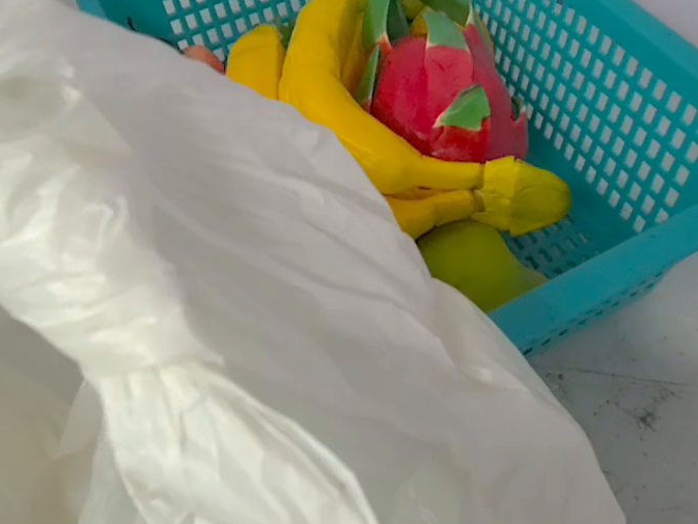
[INFO] the point at (697, 153) depth value: 329 mm
[INFO] nearest to cam (the point at (77, 20)|the point at (559, 76)): The point at (77, 20)
[INFO] the point at (444, 235) → the point at (319, 71) length: 98 mm
[INFO] camera-to-point at (591, 59) distance: 379 mm
[INFO] farther object (the point at (319, 71) | the point at (88, 343)): The point at (319, 71)
[INFO] measured depth of the point at (444, 235): 322 mm
